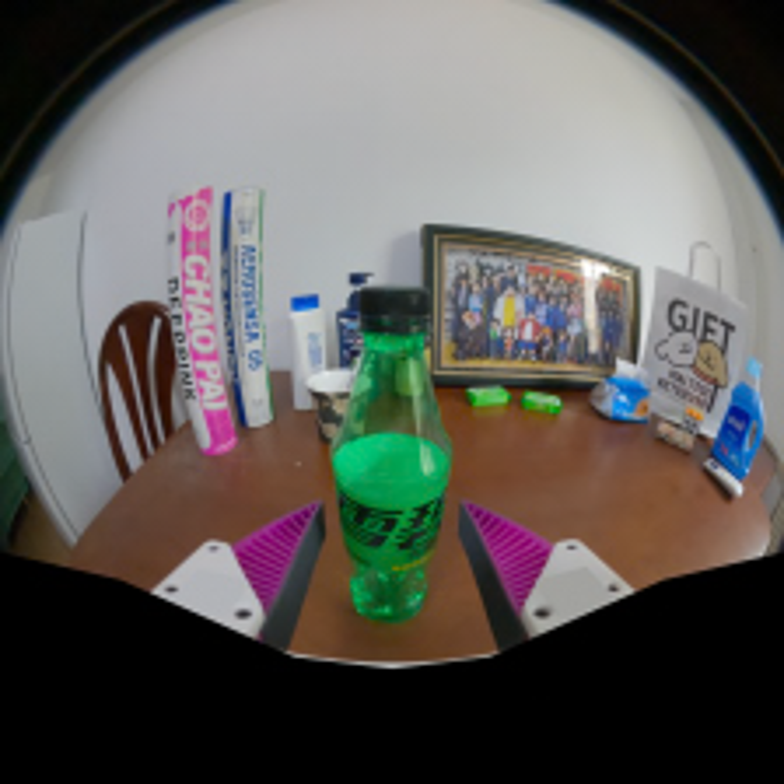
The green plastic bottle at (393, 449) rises 24 cm from the tabletop.
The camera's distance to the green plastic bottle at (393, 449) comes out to 14 cm.
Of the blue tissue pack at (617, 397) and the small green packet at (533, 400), the blue tissue pack is taller.
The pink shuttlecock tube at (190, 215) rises 37 cm from the tabletop.
